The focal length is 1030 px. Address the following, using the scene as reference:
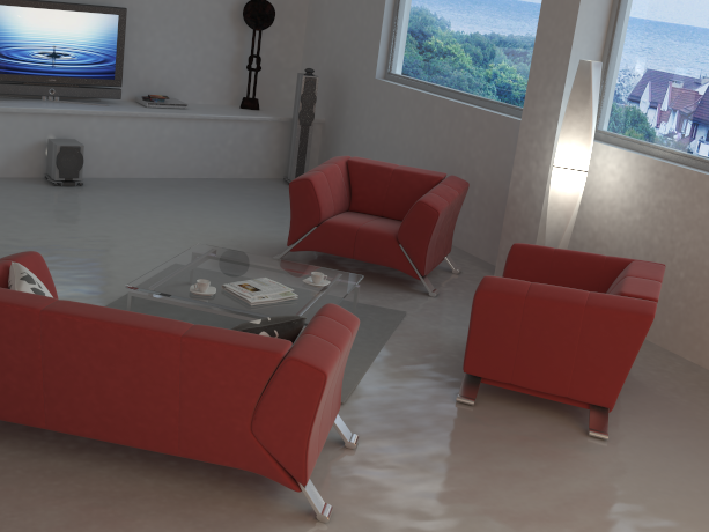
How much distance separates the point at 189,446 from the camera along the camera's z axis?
4235 mm

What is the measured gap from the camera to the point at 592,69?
6895mm

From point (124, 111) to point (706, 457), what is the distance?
626cm

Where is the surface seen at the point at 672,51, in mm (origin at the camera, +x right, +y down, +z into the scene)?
(2131, -1441, 6958)

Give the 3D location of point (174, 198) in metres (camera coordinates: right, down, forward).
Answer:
(-1.64, -0.61, 9.25)

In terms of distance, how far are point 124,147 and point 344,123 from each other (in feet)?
7.26

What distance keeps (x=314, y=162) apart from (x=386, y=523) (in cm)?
690

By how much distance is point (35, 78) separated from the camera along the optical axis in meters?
9.41

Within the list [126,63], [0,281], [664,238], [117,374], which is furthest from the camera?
[126,63]

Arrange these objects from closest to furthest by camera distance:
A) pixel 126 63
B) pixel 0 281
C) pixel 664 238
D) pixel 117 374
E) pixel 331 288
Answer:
pixel 117 374 < pixel 0 281 < pixel 331 288 < pixel 664 238 < pixel 126 63

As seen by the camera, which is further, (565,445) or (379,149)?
(379,149)

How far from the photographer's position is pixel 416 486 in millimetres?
4637

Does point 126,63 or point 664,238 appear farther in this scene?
point 126,63

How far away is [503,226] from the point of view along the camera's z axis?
801 centimetres

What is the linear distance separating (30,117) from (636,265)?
5687 mm

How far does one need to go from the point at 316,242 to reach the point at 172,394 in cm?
352

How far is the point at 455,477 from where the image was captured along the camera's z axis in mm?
4770

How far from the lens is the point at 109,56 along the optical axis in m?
9.71

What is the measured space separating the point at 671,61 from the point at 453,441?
333 cm

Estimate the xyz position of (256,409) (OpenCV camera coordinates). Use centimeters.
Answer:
(-40, 58, 411)

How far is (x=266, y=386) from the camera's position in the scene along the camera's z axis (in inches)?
160

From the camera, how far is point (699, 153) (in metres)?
6.81

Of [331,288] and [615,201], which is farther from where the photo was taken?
[615,201]
